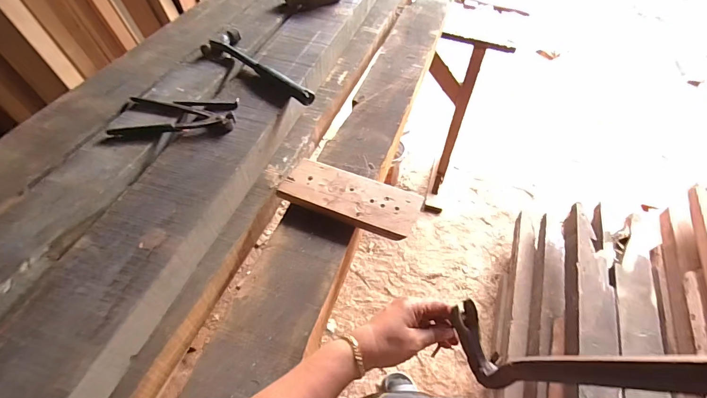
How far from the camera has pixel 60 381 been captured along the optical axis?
414mm

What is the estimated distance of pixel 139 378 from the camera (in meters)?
0.49

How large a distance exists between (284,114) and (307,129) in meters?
0.07

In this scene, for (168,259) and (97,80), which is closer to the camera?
(168,259)

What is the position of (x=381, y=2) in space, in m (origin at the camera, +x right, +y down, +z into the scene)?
(0.090, -0.630, 1.169)

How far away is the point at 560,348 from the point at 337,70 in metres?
0.99

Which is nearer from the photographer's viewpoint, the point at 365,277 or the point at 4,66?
the point at 4,66

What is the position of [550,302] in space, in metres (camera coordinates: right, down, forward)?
(0.626, 0.329, 1.157)

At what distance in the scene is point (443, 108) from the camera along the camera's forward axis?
168.6 centimetres

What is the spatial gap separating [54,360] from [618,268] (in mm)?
1419

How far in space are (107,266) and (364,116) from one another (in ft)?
1.88

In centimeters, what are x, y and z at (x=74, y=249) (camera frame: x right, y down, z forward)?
(-39.0, 7.0, 51.1)

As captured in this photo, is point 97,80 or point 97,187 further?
point 97,80

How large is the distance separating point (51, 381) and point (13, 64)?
75.7 centimetres

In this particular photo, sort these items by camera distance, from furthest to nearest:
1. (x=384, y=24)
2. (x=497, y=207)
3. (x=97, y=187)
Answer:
(x=497, y=207)
(x=384, y=24)
(x=97, y=187)

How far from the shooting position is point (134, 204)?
1.860ft

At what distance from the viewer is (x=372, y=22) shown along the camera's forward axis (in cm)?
110.2

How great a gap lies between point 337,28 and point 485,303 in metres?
1.10

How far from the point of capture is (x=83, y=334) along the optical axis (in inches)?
17.48

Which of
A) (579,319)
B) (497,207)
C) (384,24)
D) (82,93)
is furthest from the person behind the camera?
(497,207)

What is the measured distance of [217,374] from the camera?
0.49m

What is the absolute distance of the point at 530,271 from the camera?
1.29m

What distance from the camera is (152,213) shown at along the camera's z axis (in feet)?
1.82
